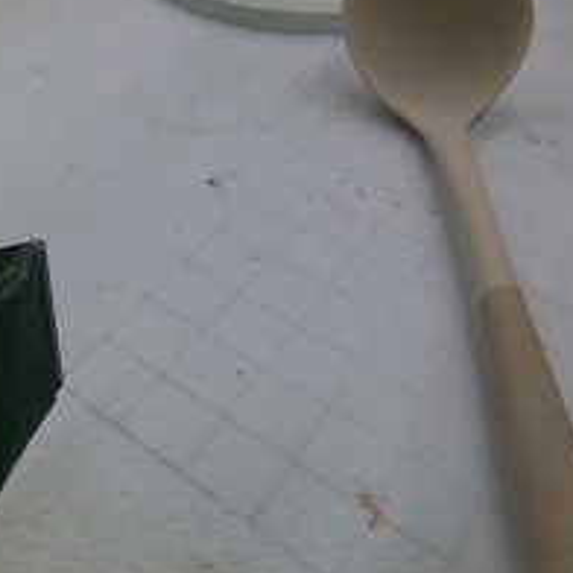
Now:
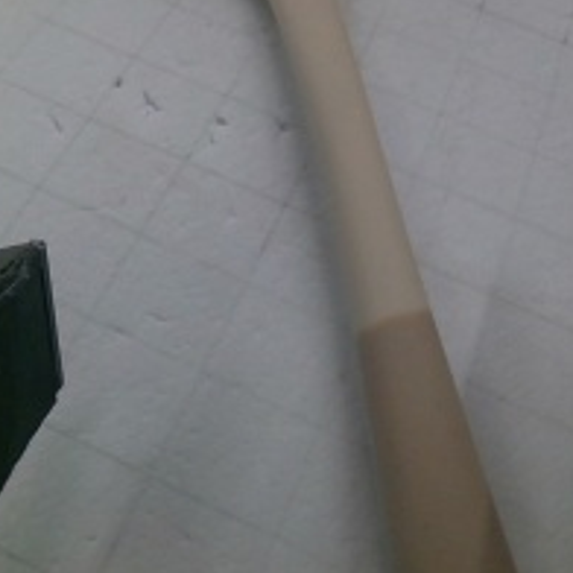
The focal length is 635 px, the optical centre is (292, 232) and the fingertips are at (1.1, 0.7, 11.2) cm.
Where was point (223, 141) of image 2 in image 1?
[401, 215]
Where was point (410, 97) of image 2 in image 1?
[511, 205]
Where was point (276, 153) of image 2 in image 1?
[431, 224]
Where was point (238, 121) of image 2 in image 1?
[409, 206]
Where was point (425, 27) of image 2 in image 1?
[521, 170]
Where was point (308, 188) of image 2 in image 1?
[450, 242]
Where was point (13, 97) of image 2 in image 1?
[286, 184]
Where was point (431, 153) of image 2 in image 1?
[523, 234]
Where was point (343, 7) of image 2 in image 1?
[472, 154]
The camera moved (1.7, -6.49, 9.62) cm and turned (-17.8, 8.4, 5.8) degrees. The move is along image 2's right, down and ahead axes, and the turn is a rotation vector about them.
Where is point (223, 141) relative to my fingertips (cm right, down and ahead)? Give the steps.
In image 1: (401, 215)
Lens distortion: small
With the camera's turn undone = (401, 215) rotated by (17.8, -8.4, -5.8) degrees = (297, 4)
Shift in y = 4 − 141 = -137 px
Pixels from centre = 4 − 232 = -228 px
Depth = (focal length × move down − pixels from centre × move ahead) ÷ shift = (635 × (-6.49) − (-228) × 9.62) ÷ (-137) = (-4121.15 − (-2193.36)) ÷ (-137) = -1927.79 ÷ (-137) = 14.1 cm
Right of the camera = (x − centre x) × depth ÷ focal length = (223 − 292) × 14.1 ÷ 635 = -1.5 cm
Down from the camera = (y − centre y) × depth ÷ focal length = (141 − 232) × 14.1 ÷ 635 = -2.0 cm
From the fingertips = (right, down, depth) − fingertips = (-1.5, -2.0, 14.1) − (1.1, 0.7, 11.2) = (-2.6, -2.7, 2.9) cm
Between the fingers? no
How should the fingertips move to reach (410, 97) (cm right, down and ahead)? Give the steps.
In image 1: (511, 205)
Lens distortion: small
With the camera's turn undone = (511, 205) rotated by (17.8, -8.4, -5.8) degrees = (408, -15)
Shift in y = -15 − 97 = -112 px
Pixels from centre = -15 − 232 = -247 px
Depth = (focal length × move down − pixels from centre × move ahead) ÷ shift = (635 × (-6.49) − (-247) × 9.62) ÷ (-112) = (-4121.15 − (-2376.14)) ÷ (-112) = -1745.01 ÷ (-112) = 15.6 cm
Right of the camera = (x − centre x) × depth ÷ focal length = (410 − 292) × 15.6 ÷ 635 = 2.9 cm
Down from the camera = (y − centre y) × depth ÷ focal length = (97 − 232) × 15.6 ÷ 635 = -3.3 cm
From the fingertips = (right, down, depth) − fingertips = (2.9, -3.3, 15.6) − (1.1, 0.7, 11.2) = (1.8, -4.0, 4.4) cm
Between the fingers? no
